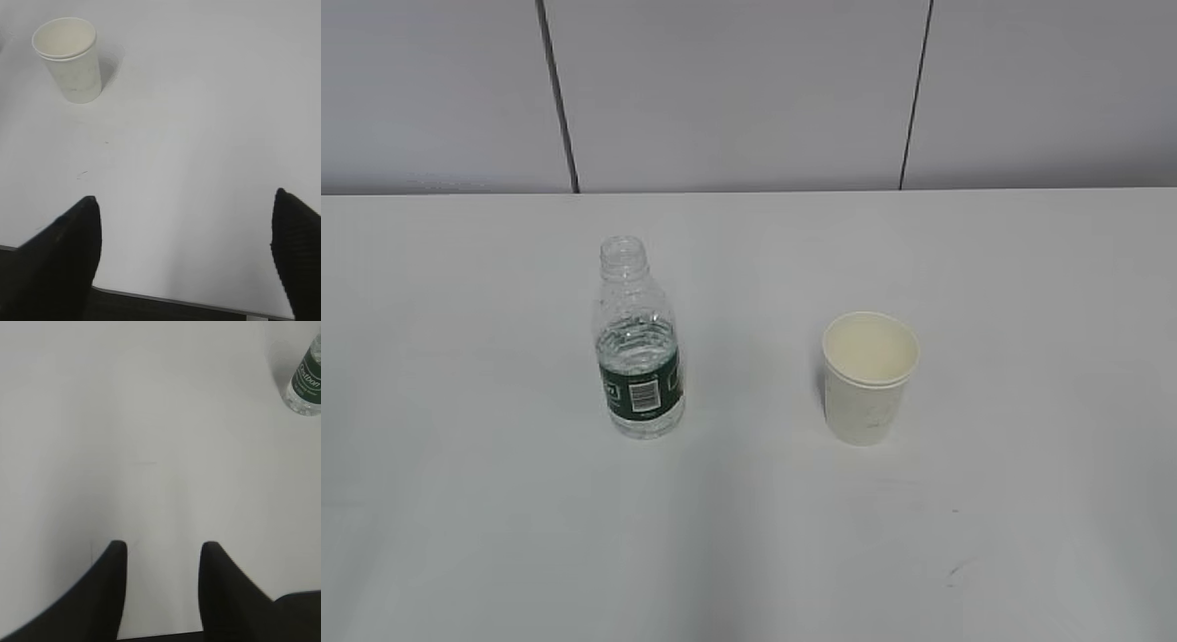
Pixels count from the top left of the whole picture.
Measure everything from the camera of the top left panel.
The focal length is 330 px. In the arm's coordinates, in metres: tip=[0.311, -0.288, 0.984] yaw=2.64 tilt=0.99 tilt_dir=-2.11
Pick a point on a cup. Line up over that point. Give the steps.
Cup: pixel (69, 59)
Where the gripper would land: (172, 302)
Offset right in the image ≈ -0.119 m
Offset up in the image ≈ 0.245 m
Image right, in the arm's axes = (cos(yaw), sin(yaw)) = (cos(2.64), sin(2.64)) = (-0.877, 0.481)
Image up, in the arm's axes = (-sin(yaw), cos(yaw)) = (-0.481, -0.877)
Move = offset right × image right + offset up × image up = -0.119 × (-0.877, 0.481) + 0.245 × (-0.481, -0.877) = (-0.013, -0.272) m
Target = tip + move = (0.311, -0.288) + (-0.013, -0.272) = (0.298, -0.560) m
Length of the move = √((-0.013)² + (-0.272)²) = 0.272 m
Already lined up (within 0.02 m)? 0.272 ≥ 0.02, so no
